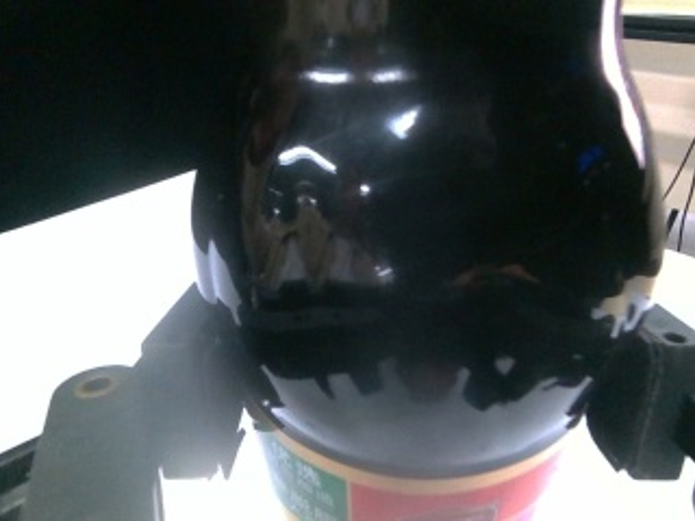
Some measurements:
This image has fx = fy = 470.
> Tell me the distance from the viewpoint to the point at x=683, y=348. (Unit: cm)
The z-distance from the camera to the point at x=683, y=348 is 6.9cm.
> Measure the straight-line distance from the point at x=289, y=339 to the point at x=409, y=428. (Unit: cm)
Between the point at x=289, y=339 and the point at x=409, y=428, the distance is 2.0cm.
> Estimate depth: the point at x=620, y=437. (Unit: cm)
The point at x=620, y=437 has a depth from the camera of 7.9cm.
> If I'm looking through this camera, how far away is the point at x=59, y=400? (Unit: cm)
The point at x=59, y=400 is at a depth of 6.4cm.
